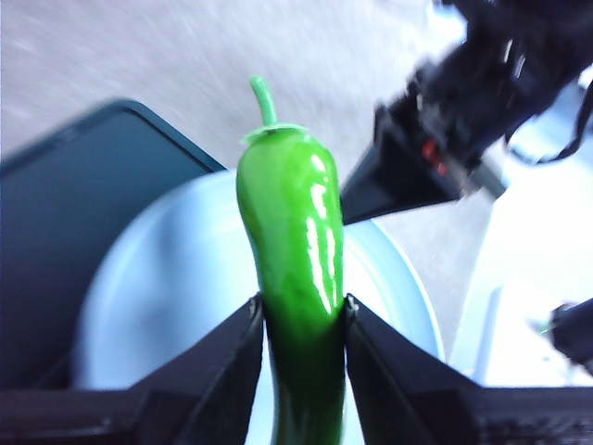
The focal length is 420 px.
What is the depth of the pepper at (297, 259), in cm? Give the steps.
Actual span ≈ 2.5 cm
Opposite edges: (256, 264), (343, 255)
Apparent span = sqrt((343 - 256)^2 + (264 - 255)^2) = 87 px
Depth = focal length * actual span / apparent span = 420 * 2.5 / 87 = 12.1 cm
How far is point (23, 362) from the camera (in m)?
0.27
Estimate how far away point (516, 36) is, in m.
0.20
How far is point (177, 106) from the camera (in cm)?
43.6
